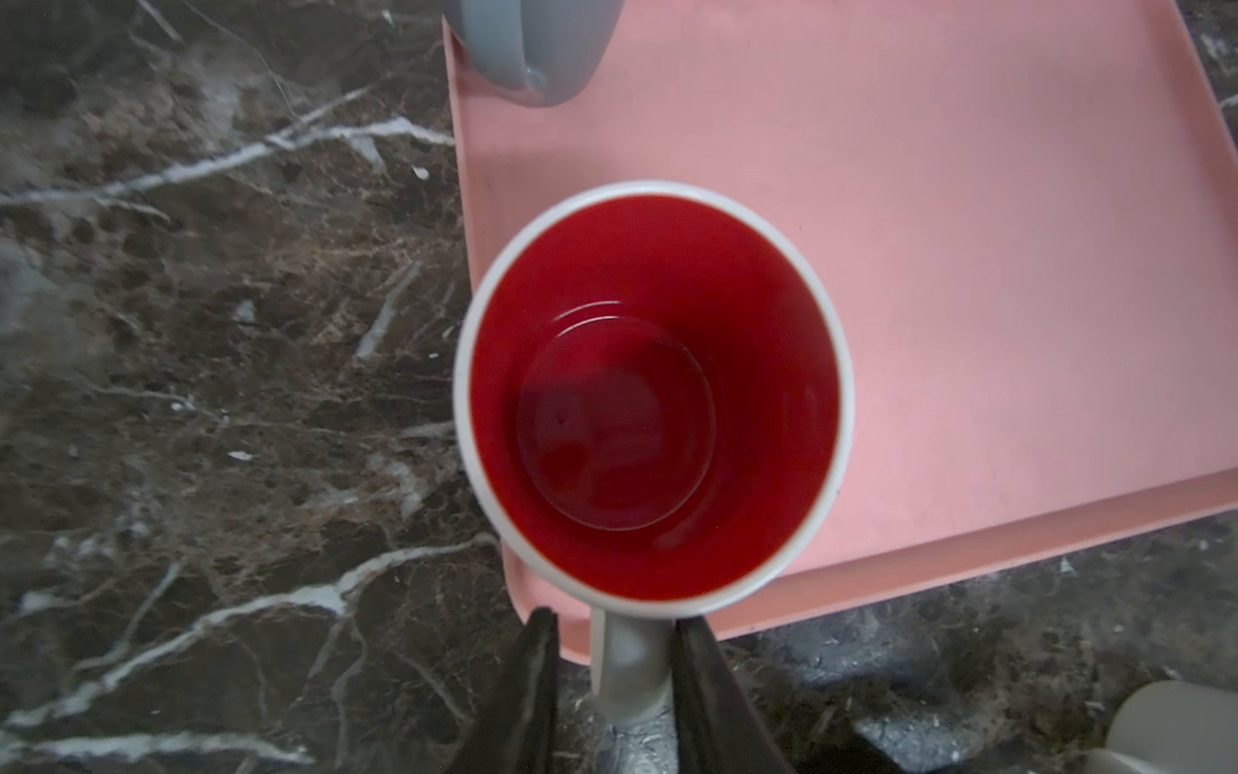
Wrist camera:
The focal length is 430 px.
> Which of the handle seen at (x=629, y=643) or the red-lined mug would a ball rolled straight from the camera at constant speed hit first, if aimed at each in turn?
the handle
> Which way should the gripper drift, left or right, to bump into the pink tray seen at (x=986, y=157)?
right
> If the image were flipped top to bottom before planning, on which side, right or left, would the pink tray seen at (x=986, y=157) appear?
right
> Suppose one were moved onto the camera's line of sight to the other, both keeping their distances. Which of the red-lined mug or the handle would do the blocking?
the handle
